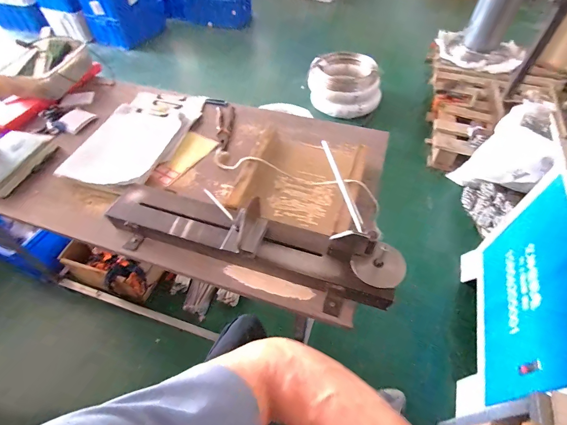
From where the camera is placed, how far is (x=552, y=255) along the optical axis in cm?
82.5

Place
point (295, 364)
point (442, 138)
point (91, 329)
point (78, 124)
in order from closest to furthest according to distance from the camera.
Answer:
point (295, 364), point (78, 124), point (91, 329), point (442, 138)

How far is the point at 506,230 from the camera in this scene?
3.544 feet

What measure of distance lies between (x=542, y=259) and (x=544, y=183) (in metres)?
0.259

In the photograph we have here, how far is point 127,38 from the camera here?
2140mm

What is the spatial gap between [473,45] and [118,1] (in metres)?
2.325

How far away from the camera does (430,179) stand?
5.460 feet

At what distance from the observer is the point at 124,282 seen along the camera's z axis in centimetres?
106.4

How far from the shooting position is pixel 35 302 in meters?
1.198

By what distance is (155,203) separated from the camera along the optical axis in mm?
659

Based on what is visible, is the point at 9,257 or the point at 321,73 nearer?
the point at 9,257

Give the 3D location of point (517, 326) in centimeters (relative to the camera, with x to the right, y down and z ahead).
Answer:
(65.7, 32.0, 85.5)

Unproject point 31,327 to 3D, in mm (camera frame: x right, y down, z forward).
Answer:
(-983, 450, 1190)

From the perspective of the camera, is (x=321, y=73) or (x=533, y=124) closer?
(x=533, y=124)

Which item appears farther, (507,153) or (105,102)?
(507,153)

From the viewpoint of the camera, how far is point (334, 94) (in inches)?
72.04

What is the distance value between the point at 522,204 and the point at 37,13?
9.565ft

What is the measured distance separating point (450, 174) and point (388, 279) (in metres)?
1.265

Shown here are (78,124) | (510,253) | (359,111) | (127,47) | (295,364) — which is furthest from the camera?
(127,47)

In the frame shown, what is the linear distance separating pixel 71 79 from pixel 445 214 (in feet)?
5.501

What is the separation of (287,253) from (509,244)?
0.868 metres

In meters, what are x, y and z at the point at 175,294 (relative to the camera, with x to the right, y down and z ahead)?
(-0.435, 0.332, 1.232)

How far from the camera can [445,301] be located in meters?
1.338
